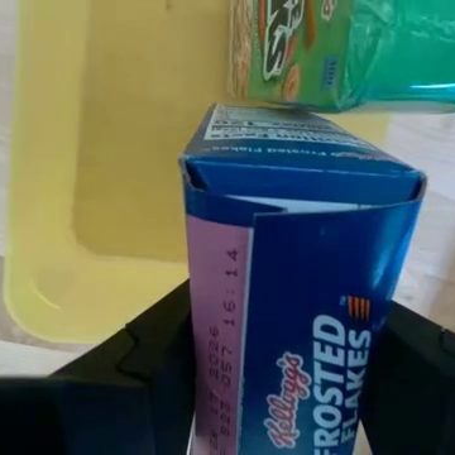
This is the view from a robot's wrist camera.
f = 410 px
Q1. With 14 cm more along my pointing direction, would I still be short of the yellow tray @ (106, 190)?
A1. no

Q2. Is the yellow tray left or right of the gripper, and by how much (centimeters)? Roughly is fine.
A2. left 8 cm

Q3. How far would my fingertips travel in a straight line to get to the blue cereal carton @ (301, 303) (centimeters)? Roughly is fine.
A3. 4 cm

